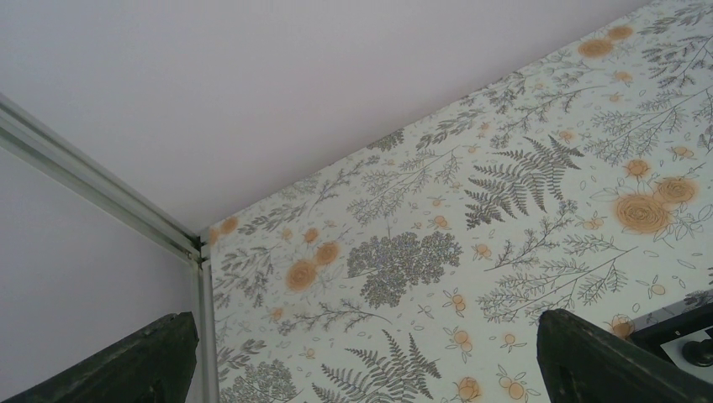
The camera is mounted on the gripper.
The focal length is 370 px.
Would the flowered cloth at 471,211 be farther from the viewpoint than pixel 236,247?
No.
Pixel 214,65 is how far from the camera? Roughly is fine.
About 40 cm.
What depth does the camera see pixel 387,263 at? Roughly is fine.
About 41 cm.
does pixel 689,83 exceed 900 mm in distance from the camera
No.
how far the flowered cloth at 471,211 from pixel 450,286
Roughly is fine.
About 9 cm.
